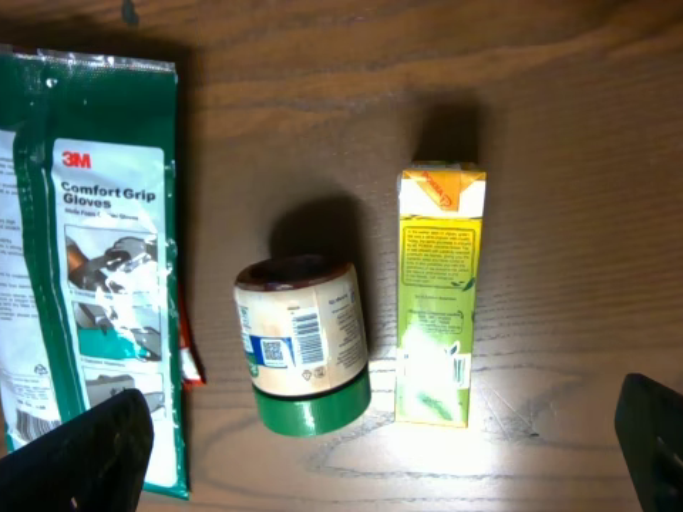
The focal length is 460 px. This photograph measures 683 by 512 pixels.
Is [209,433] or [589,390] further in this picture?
[209,433]

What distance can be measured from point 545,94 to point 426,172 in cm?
8.9

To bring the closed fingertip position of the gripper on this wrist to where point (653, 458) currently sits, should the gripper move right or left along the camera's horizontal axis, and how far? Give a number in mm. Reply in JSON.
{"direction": "right", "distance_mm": 50}

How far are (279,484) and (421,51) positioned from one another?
0.302m

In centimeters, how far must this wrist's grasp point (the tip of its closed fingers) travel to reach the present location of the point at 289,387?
14.8

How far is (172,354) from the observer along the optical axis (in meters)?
0.301

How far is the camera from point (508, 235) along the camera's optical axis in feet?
0.844

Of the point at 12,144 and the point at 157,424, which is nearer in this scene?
the point at 12,144

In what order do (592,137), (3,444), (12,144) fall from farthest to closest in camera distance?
(3,444), (12,144), (592,137)

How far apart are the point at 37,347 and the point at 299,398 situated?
18.5 cm

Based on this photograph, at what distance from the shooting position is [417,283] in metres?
0.218

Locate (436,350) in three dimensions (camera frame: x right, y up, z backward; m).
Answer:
(0.047, -0.046, -0.225)

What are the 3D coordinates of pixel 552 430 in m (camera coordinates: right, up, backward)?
(0.133, -0.110, -0.281)

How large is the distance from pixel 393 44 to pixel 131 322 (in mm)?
222

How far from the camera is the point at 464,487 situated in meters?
0.305

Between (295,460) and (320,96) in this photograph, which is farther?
(295,460)

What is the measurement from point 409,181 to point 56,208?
0.650ft

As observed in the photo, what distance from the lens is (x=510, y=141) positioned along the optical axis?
24.4 cm

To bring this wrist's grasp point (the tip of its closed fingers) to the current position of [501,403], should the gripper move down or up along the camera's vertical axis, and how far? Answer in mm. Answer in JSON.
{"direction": "down", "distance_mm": 58}

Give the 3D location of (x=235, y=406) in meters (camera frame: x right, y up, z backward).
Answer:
(-0.073, -0.104, -0.327)

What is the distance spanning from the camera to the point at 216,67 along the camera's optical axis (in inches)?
10.60

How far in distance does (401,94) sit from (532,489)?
26.4 centimetres

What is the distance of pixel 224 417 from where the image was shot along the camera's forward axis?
33.1 cm

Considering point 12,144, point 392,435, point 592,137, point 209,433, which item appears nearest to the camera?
point 592,137

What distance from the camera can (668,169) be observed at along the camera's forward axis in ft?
0.756

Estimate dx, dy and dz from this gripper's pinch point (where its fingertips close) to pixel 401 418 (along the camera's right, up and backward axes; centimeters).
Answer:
(2.6, -5.1, -14.5)

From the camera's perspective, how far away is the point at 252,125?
0.273 metres
